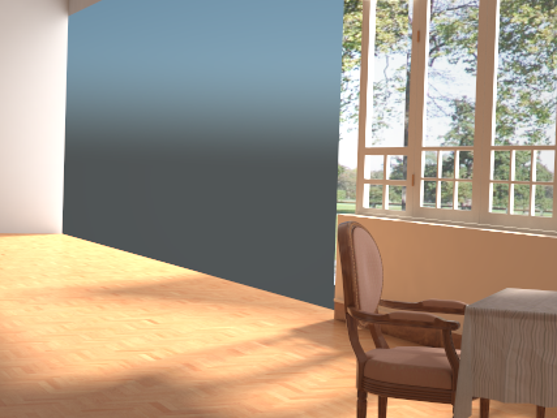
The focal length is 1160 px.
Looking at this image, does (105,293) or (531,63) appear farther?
(105,293)

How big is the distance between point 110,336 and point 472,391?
157 inches

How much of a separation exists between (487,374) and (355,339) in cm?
61

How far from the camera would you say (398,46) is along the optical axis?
8.31 meters

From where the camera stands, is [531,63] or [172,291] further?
[172,291]

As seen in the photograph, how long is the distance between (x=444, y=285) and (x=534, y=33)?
5.54 feet

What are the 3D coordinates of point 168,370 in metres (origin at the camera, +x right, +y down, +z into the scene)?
(-0.60, 0.89, 6.34)

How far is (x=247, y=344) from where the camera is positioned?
739 centimetres

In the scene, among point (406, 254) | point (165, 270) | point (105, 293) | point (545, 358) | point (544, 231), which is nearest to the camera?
point (545, 358)

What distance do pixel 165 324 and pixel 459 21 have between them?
9.55 feet

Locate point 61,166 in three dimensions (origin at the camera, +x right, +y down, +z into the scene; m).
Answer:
(-3.43, -0.68, 18.26)

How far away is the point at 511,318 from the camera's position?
3.88 meters

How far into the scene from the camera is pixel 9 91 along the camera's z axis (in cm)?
1788

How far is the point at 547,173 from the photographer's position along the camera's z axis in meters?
6.70

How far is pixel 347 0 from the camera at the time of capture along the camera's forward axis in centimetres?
1499

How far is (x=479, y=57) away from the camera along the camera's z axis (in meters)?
7.34

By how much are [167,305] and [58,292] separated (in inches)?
47.7

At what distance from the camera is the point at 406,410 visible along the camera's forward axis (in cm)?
549

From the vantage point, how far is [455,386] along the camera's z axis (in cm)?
410

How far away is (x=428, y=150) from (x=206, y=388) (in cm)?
279

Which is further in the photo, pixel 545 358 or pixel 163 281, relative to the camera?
pixel 163 281

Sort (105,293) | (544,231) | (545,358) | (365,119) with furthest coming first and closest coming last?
1. (105,293)
2. (365,119)
3. (544,231)
4. (545,358)

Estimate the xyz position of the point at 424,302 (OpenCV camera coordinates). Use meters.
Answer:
(0.58, 0.37, 4.62)
